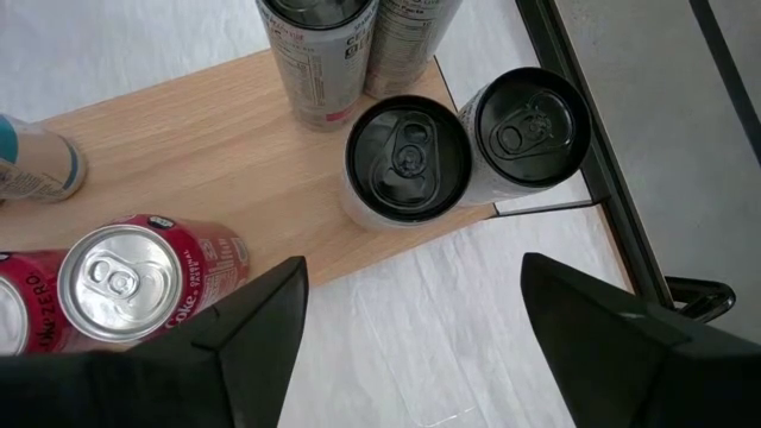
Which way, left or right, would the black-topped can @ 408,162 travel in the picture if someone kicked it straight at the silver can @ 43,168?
left
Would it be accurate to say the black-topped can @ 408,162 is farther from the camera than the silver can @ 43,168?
no
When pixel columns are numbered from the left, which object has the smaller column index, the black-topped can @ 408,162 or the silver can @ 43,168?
the silver can
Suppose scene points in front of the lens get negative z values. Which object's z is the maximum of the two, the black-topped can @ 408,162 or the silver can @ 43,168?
the black-topped can
